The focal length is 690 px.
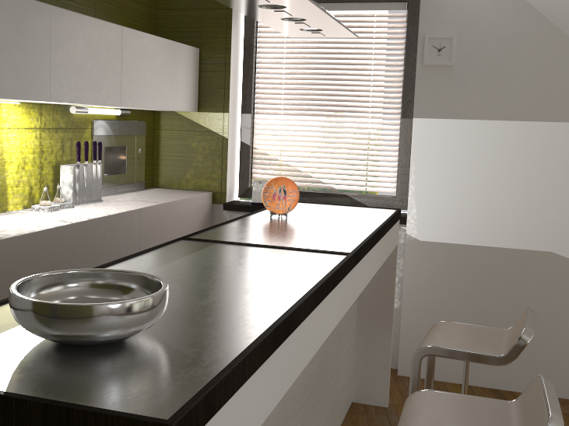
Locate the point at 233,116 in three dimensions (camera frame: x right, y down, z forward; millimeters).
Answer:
(-352, -674, 4784)

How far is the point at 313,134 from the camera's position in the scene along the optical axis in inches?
187

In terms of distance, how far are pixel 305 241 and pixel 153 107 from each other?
1834 mm

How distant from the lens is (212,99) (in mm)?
4708

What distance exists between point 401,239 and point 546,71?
52.5 inches

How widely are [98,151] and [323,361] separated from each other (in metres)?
1.77

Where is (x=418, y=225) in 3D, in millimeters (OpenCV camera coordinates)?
(834, 79, 4314)

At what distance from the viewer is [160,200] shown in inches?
164

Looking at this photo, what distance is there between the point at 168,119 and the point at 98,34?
1.39m

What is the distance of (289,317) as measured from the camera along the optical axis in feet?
5.27

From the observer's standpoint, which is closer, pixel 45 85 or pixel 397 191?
pixel 45 85

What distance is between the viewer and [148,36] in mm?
3956

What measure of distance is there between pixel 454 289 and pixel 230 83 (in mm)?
1997

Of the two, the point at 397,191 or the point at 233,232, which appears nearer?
the point at 233,232

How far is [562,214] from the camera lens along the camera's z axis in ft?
13.4

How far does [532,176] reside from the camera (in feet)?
13.4

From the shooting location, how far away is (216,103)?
471 cm

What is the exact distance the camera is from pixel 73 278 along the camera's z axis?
1.52 m

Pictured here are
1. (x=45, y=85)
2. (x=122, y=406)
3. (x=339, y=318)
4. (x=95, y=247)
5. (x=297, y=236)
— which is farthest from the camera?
(x=95, y=247)

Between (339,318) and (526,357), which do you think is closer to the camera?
(339,318)

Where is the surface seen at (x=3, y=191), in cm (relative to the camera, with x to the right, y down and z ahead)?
(-137, -10, 335)

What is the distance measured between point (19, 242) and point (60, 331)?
1.65 metres

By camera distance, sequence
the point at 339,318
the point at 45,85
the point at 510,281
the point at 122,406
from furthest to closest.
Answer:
the point at 510,281 > the point at 45,85 > the point at 339,318 > the point at 122,406
